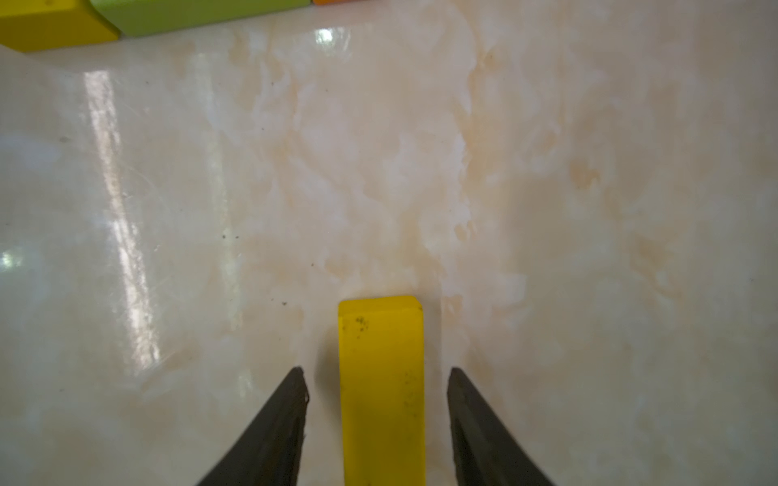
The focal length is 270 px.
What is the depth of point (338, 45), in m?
0.099
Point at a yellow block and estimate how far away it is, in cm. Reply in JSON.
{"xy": [385, 436], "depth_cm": 8.8}
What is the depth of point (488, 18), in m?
0.109
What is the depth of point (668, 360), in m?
0.137
